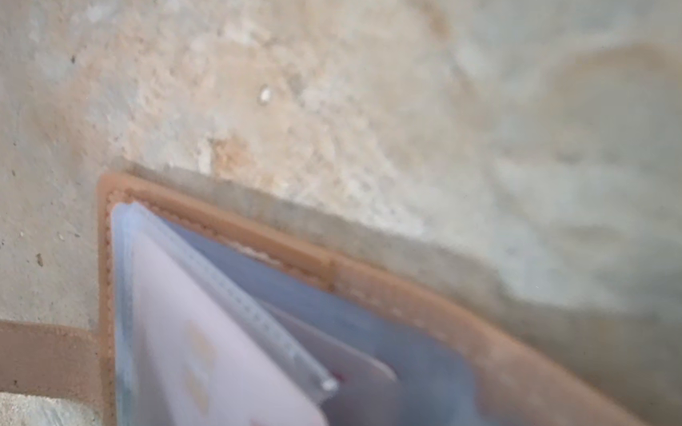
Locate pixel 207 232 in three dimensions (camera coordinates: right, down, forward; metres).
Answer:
(-0.023, 0.003, 0.090)

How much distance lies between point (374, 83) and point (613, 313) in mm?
33

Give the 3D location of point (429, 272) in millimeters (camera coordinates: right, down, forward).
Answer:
(10, 7, 69)

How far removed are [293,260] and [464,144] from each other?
2.9 centimetres

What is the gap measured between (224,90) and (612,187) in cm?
5.1

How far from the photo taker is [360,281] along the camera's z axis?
0.242 feet

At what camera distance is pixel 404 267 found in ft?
0.232

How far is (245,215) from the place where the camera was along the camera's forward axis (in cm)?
8.5

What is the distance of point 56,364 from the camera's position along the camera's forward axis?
12.1cm

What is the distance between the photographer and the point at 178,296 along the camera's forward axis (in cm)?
9.0

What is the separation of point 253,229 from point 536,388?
0.042 meters

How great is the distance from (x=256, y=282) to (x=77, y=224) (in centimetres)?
6.3

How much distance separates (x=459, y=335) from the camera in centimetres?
6.7

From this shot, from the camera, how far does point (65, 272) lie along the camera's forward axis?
0.131m

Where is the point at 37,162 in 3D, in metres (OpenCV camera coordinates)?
(-0.080, -0.013, 0.129)

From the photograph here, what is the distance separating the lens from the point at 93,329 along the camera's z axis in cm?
12.7

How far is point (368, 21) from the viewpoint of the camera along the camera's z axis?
6.8 cm
